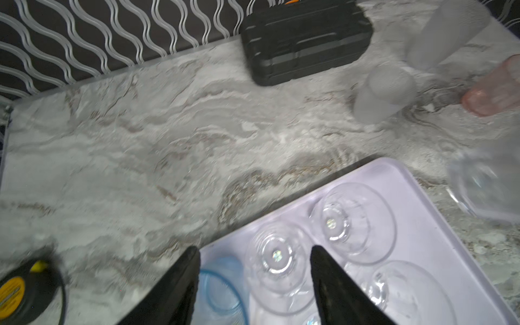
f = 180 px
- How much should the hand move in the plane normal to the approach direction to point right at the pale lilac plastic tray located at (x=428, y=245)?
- 10.2 inches right / 5.9 inches down
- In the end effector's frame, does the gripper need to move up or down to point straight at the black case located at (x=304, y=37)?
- Up
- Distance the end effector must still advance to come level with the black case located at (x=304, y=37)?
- 13.1 inches
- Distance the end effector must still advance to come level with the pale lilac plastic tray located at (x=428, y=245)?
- 4.8 inches
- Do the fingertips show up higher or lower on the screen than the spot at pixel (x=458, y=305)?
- Higher
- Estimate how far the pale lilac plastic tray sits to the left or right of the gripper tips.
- 10.2 inches right
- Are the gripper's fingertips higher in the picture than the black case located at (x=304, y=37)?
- No
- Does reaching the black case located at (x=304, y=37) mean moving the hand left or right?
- Right
